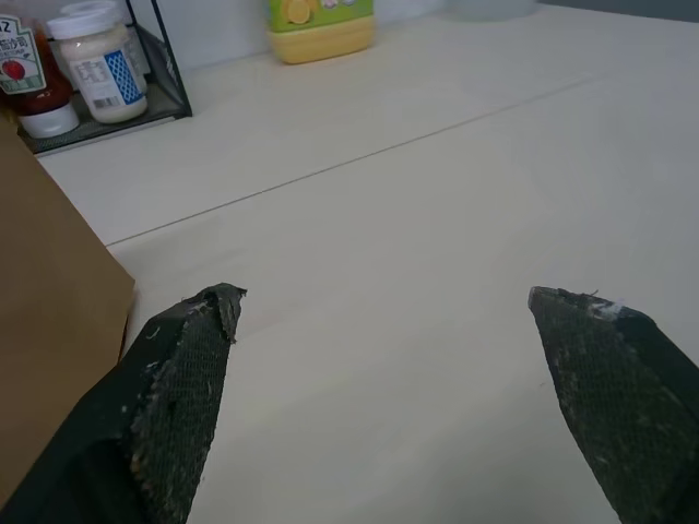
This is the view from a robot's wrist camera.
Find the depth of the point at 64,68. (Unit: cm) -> 42.6 cm.
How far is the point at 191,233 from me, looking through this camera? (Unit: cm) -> 27.9 cm.
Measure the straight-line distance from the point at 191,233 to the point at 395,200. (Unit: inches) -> 5.3 in.
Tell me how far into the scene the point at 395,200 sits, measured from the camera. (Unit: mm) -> 284 mm.
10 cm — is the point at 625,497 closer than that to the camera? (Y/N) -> Y.
